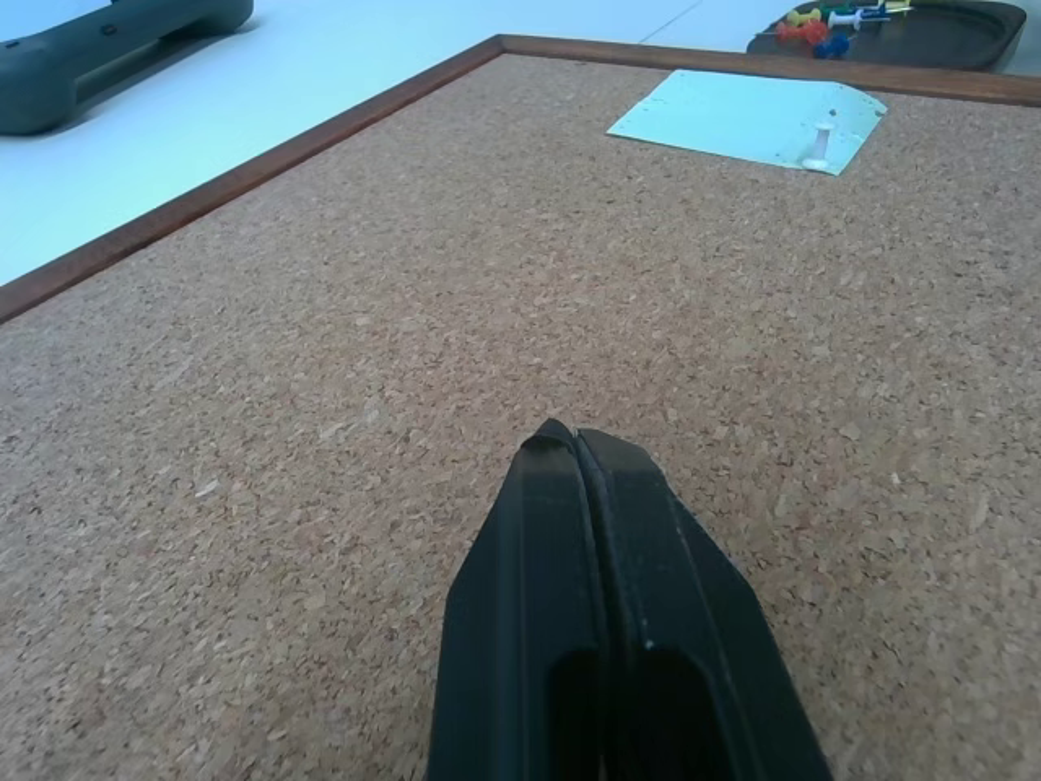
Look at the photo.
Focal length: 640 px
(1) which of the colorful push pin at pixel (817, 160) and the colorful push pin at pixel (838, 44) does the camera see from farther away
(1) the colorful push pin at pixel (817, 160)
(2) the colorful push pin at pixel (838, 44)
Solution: 2
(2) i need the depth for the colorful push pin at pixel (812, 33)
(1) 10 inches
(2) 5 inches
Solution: 1
